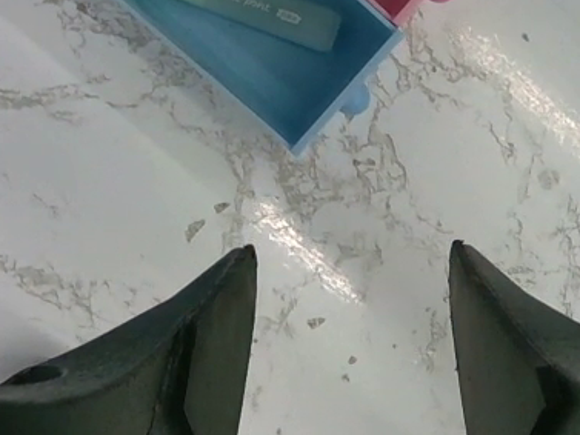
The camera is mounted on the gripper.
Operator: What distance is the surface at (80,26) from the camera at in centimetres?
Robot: about 34.5cm
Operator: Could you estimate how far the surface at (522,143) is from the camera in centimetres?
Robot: about 34.6cm
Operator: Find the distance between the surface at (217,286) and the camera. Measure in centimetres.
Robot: about 11.6cm
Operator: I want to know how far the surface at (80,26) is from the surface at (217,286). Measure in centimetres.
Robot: about 27.8cm
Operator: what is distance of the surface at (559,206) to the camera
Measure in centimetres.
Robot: about 35.3cm
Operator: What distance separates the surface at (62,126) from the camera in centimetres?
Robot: about 35.6cm
